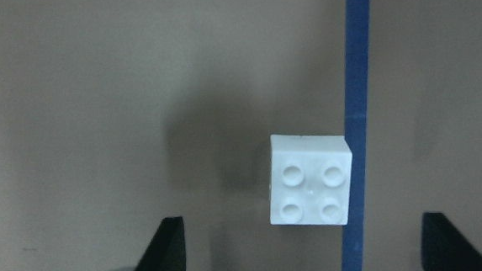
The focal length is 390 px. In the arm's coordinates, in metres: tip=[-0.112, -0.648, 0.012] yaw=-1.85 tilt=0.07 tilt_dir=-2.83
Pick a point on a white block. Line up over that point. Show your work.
White block: pixel (311, 166)
Where the gripper would land: (300, 223)
Error right in the picture ≈ 0.006 m
Error up in the picture ≈ 0.023 m
Picture right, in the arm's axes = (cos(yaw), sin(yaw)) = (cos(-1.85), sin(-1.85)) = (-0.276, -0.961)
Picture up, in the arm's axes = (-sin(yaw), cos(yaw)) = (0.961, -0.276)
Move = error right * picture right + error up * picture up = 0.006 * (-0.276, -0.961) + 0.023 * (0.961, -0.276) = (0.020, -0.012) m
Target = tip + move = (-0.112, -0.648) + (0.020, -0.012) = (-0.092, -0.660) m
Length of the move = sqrt(0.020^2 + (-0.012)^2) = 0.023 m
Lined up before the move (within 0.02 m)? 0.023 >= 0.02, so no
